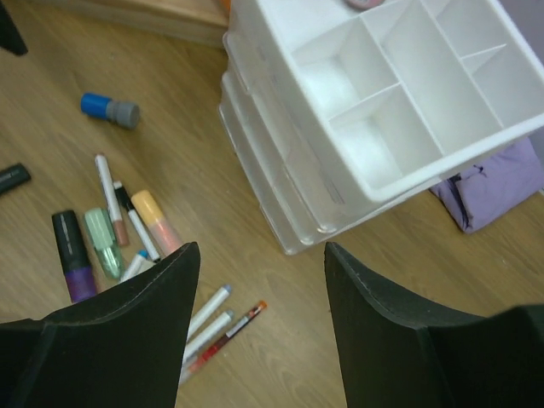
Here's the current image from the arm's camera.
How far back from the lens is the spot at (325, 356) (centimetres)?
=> Depth: 41.1 cm.
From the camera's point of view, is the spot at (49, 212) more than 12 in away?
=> yep
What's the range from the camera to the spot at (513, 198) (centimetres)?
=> 51.2 cm, roughly.
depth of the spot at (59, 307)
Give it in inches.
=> Approximately 14.5 in.
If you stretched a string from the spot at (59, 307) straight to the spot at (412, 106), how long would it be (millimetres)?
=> About 404 mm apart.
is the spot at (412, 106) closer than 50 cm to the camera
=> yep
